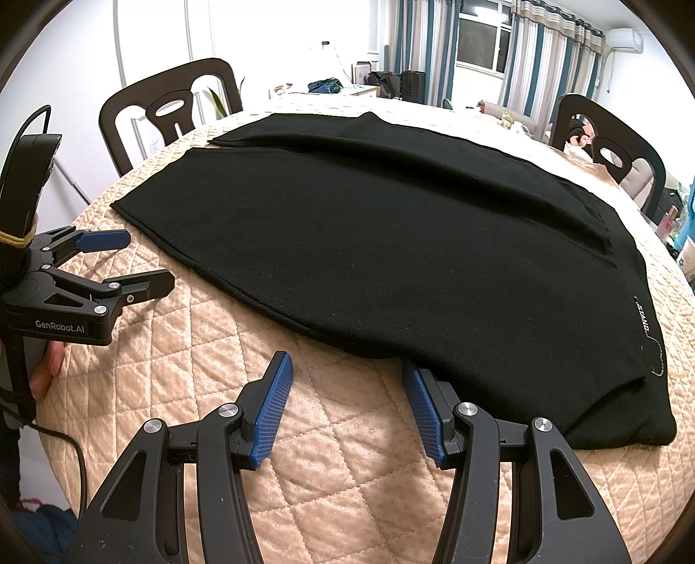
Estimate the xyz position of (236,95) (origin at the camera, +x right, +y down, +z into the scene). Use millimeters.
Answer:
(-312, -558, 567)

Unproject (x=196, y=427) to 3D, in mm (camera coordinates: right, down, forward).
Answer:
(-50, 46, 71)

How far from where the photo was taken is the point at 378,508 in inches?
3.24

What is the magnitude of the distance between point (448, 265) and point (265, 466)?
0.15 metres

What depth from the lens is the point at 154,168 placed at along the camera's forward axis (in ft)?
1.00

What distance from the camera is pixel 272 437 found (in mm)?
85

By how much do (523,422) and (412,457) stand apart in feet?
0.19

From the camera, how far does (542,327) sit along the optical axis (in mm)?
127

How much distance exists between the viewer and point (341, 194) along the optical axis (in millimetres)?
212

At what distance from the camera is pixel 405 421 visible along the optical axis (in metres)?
0.11

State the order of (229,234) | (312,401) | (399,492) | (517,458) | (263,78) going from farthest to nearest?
(263,78), (229,234), (312,401), (399,492), (517,458)

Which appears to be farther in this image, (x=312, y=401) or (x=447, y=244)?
(x=447, y=244)

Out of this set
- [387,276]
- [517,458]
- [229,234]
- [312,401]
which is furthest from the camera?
[229,234]

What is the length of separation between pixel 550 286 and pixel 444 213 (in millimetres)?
101

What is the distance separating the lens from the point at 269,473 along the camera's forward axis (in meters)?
0.09

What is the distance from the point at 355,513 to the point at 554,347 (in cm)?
13.6

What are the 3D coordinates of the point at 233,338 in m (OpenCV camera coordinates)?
(-0.061, 0.026, 0.135)

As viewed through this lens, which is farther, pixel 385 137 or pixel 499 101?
pixel 499 101

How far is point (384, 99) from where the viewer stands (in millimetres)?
512

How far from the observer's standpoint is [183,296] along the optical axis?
0.15 m

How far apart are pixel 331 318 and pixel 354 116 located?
414 mm

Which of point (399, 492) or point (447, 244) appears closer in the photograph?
point (399, 492)

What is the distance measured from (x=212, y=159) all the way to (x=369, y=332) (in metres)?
0.31
